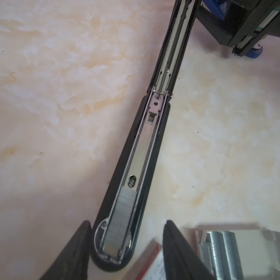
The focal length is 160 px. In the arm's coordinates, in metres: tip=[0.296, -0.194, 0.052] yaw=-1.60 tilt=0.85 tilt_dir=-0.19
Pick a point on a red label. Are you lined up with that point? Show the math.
Red label: pixel (149, 263)
Spot straight below the gripper: (116, 222)
Offset right in the picture ≈ 0.027 m
Offset up in the picture ≈ -0.028 m
Picture right, in the arm's axes = (cos(yaw), sin(yaw)) = (cos(-1.60), sin(-1.60)) = (-0.029, -1.000)
Picture up, in the arm's axes = (-sin(yaw), cos(yaw)) = (1.000, -0.029)
Move = offset right × picture right + offset up × picture up = 0.027 × (-0.029, -1.000) + (-0.028) × (1.000, -0.029) = (-0.029, -0.026) m
Goal = tip + move = (0.296, -0.194) + (-0.029, -0.026) = (0.267, -0.220) m
Length of the move = √((-0.029)² + (-0.026)²) = 0.039 m
Lined up (within 0.02 m)? 0.039 ≥ 0.02, so no
